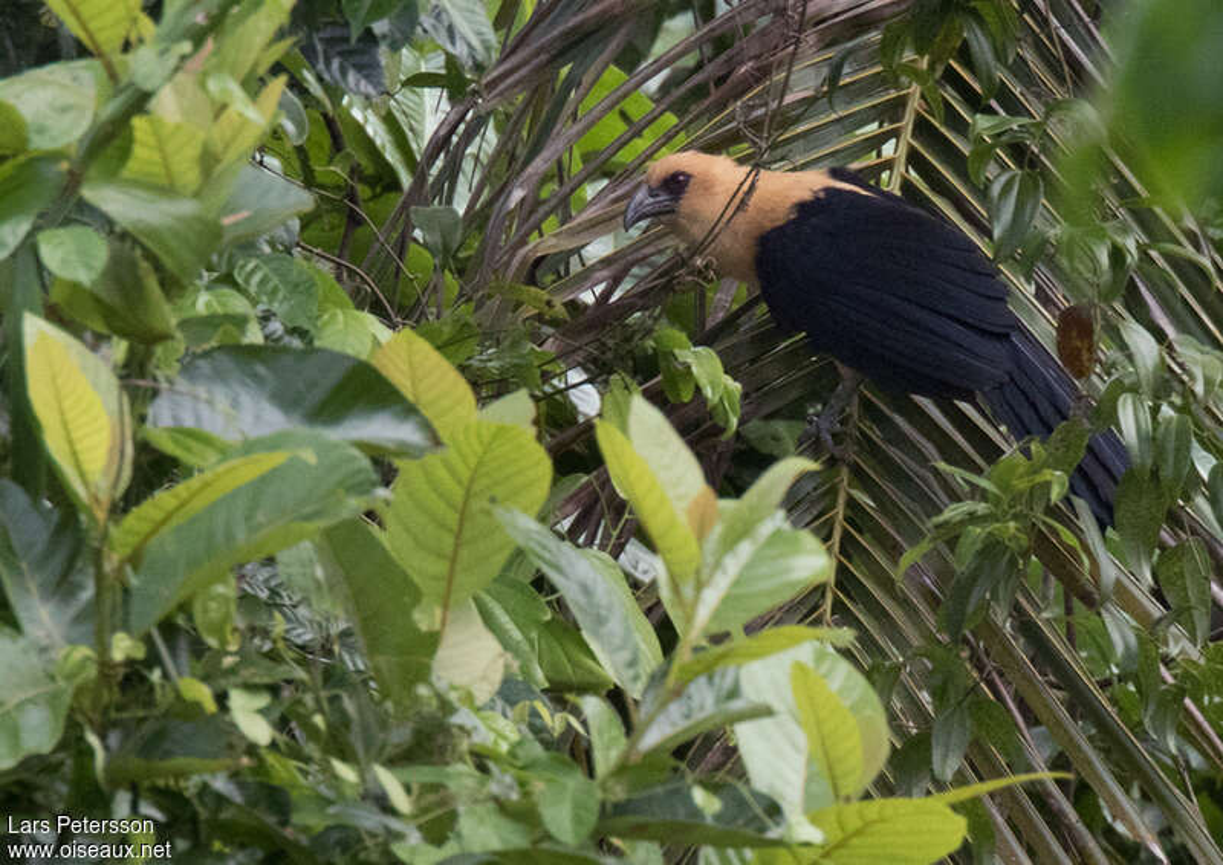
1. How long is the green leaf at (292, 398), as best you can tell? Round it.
0.2 m.
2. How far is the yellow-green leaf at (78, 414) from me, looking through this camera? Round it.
1.5 m.
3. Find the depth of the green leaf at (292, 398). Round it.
1.6 m.
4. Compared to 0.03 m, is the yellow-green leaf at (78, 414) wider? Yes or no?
Yes.
